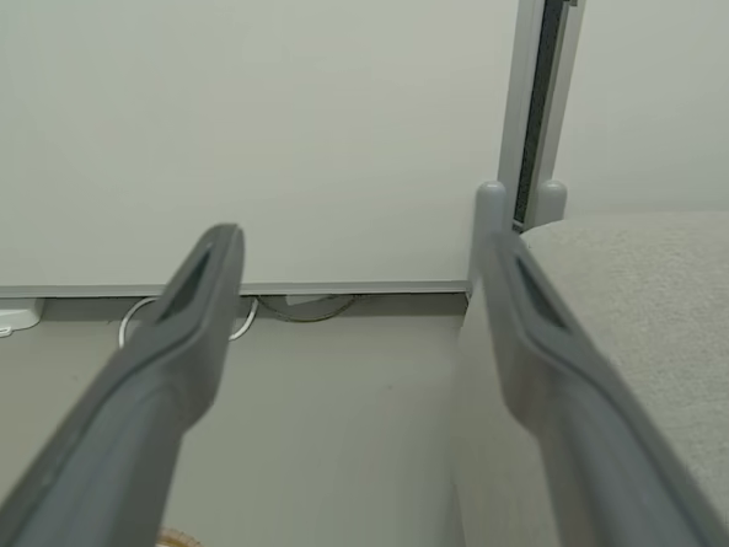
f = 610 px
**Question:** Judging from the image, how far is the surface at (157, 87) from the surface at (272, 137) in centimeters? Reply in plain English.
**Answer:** A straight line from the surface at (157, 87) to the surface at (272, 137) would be 14.7 cm long.

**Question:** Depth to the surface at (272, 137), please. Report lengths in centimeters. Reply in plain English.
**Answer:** The surface at (272, 137) has a depth from the camera of 73.7 cm.

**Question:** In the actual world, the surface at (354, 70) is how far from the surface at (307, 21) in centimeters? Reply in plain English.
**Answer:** The vector from the surface at (354, 70) to the surface at (307, 21) has a length of 7.8 cm.

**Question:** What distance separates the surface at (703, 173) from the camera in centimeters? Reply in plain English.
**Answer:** The camera depth at the surface at (703, 173) is 77.6 cm.

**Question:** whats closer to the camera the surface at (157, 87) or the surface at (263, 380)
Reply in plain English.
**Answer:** Comparing how far the surface at (157, 87) and the surface at (263, 380) are from the camera, the nearer is the surface at (157, 87).

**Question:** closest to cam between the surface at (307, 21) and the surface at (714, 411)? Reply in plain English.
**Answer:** The nearer to the camera, of the surface at (307, 21) and the surface at (714, 411), is the surface at (714, 411).

